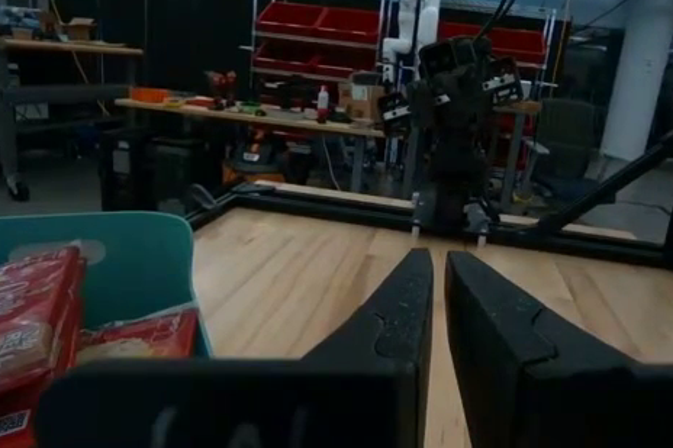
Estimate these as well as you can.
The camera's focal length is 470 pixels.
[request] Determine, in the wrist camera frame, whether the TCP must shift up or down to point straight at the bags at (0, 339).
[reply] Down.
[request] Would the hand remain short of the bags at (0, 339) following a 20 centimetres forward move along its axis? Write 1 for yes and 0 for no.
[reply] 0
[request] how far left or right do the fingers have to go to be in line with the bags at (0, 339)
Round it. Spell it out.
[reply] Twenty centimetres to the left.
